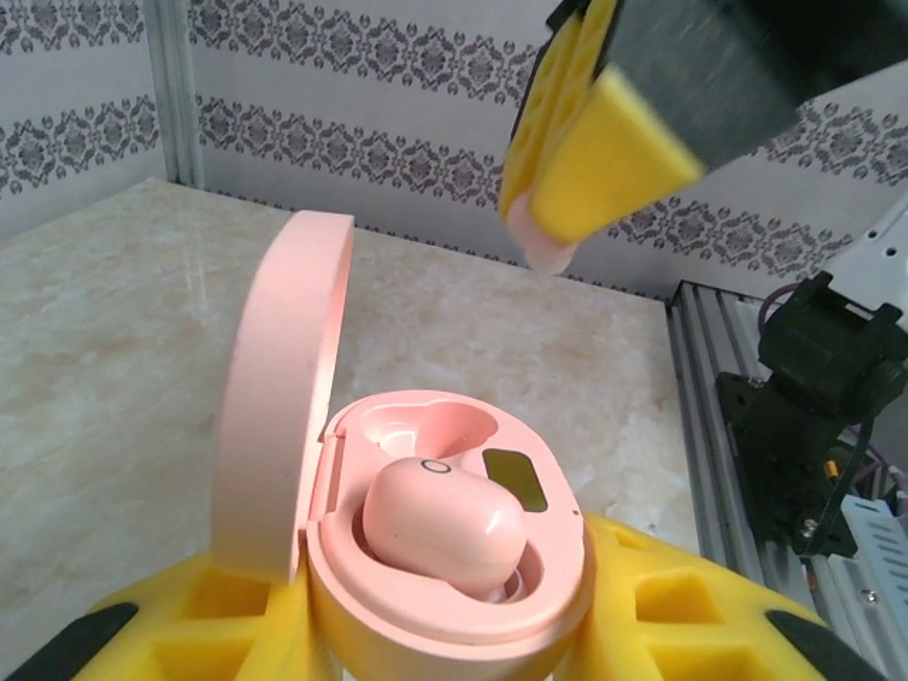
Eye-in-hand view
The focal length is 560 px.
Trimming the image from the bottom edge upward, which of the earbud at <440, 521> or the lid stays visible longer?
the lid

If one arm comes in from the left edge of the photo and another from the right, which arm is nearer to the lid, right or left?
left

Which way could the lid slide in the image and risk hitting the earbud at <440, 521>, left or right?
right

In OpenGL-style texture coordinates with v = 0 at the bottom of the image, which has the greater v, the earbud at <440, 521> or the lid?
the lid

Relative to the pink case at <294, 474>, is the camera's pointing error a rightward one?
yes

